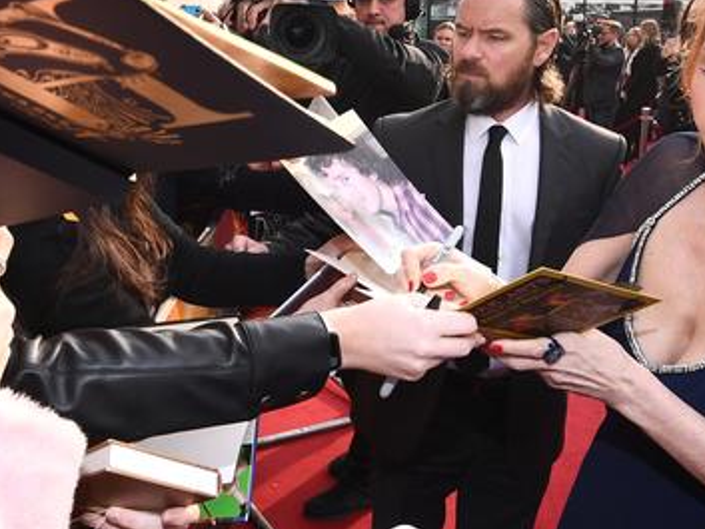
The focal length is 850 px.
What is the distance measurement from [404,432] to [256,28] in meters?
1.97

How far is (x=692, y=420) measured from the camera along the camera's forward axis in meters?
1.47

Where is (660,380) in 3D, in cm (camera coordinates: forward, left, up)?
(161, -57, -22)

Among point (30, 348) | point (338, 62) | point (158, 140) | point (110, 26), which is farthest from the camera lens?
point (338, 62)

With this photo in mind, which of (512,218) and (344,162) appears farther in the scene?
(512,218)

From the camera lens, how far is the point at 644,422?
4.93ft

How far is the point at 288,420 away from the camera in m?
4.37

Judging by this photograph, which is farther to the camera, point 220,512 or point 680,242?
point 680,242

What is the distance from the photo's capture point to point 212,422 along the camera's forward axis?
56.6 inches

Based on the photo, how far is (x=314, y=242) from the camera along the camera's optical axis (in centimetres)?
299

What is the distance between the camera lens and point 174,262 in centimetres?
265

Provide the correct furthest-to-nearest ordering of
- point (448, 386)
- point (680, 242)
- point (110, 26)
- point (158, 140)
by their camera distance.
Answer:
point (448, 386), point (680, 242), point (158, 140), point (110, 26)

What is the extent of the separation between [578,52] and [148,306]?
12163 mm

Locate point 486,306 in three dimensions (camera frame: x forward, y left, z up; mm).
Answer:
(1531, -238, -76)

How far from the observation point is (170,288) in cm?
267

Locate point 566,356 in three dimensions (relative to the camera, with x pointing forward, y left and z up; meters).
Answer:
(1.58, -0.39, -0.17)

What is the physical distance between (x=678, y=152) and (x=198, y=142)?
1.45m

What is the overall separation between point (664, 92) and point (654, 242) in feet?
29.6

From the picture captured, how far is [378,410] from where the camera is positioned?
246 centimetres

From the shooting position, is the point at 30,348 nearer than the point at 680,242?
Yes

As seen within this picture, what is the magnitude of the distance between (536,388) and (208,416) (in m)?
1.32

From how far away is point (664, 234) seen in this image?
178 cm

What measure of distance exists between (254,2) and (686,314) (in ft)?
8.96
